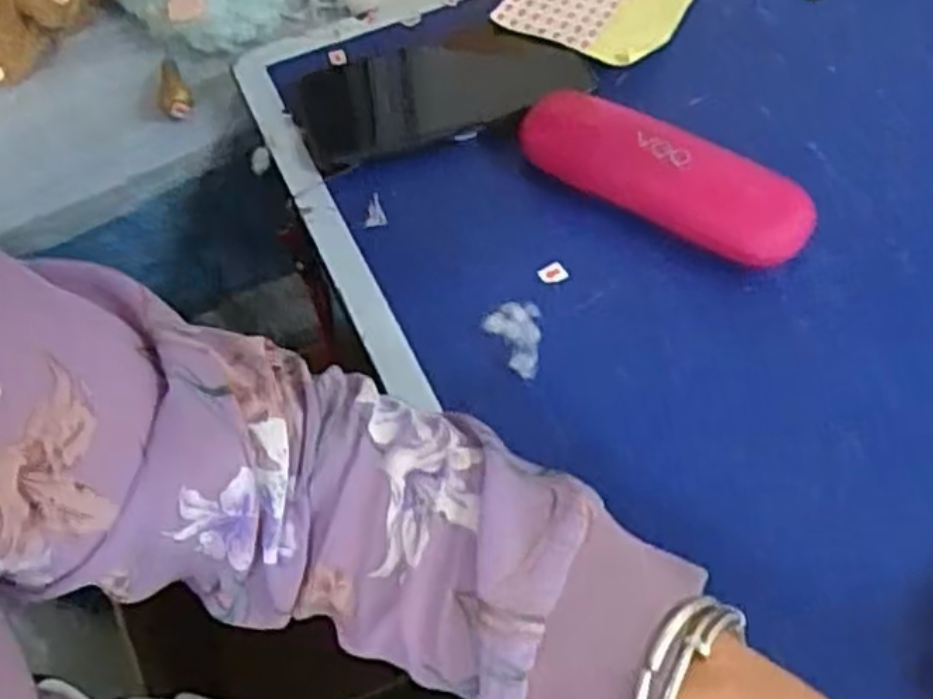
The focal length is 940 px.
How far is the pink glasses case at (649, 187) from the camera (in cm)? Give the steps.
Edges: (525, 112), (806, 243)
Actual span ≈ 15.9 cm
Apparent span = √((806 − 525)² + (243 − 112)²) = 310 px
Distance = focal length × actual span ÷ apparent span = 940 × 15.9 ÷ 310 = 48.2 cm
